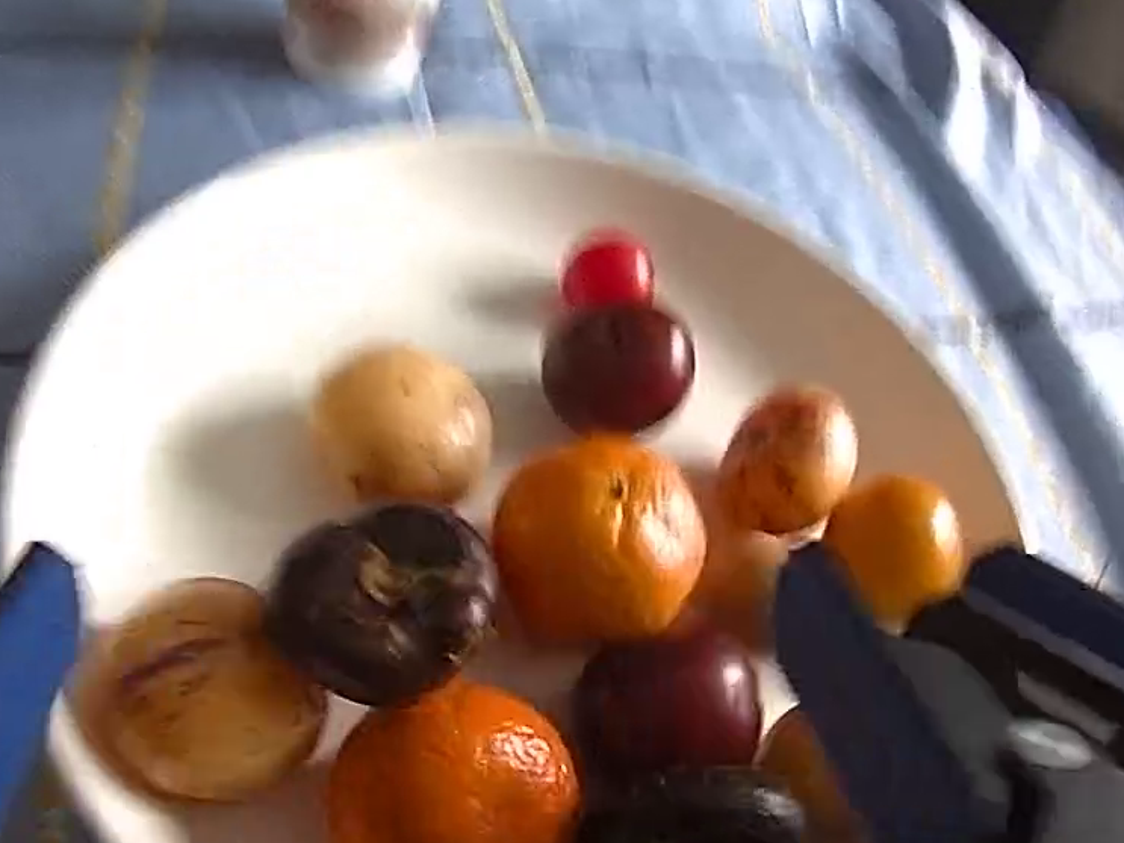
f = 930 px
is the dark fruit at pixel (381, 601) thinner than 2 inches across
Reply YES or NO. -> YES
Tell me the distance from the camera to the dark fruit at pixel (381, 601). -> Roughly 5.9 inches
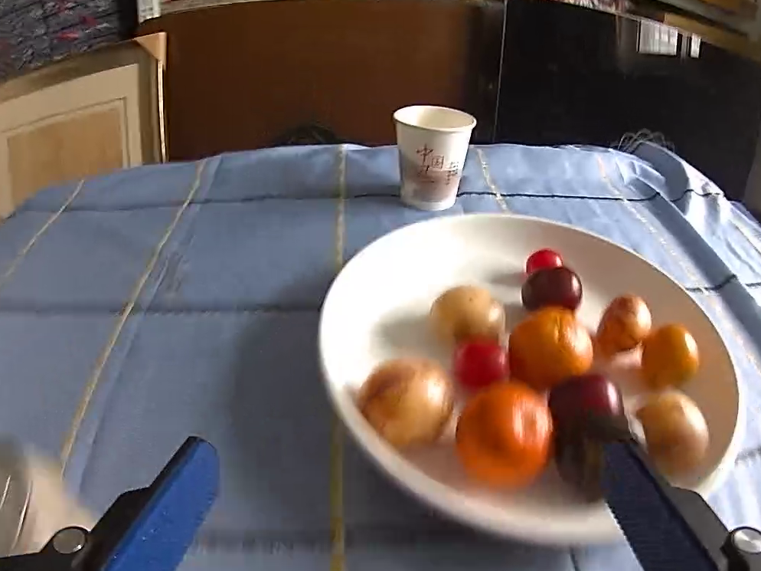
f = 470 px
is the paper cup at pixel (435, 136) thinner than 1 inch across
Reply YES or NO. -> NO
Tell me the distance from the camera to the paper cup at pixel (435, 136). -> Roughly 14.9 inches
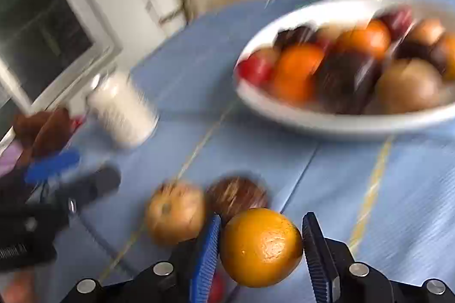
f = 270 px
is the orange fruit at pixel (261, 248) thinner than 3.4 inches across
Reply YES or NO. -> YES
Tell me the distance from the camera to the orange fruit at pixel (261, 248). -> Roughly 4.0 inches
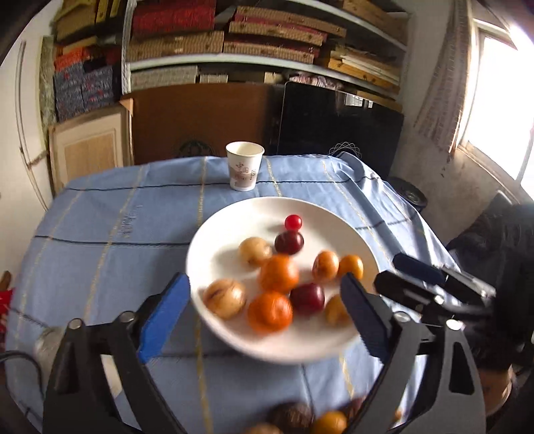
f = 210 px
Tell me the distance from the camera to the white plate. -> Roughly 7.6 inches
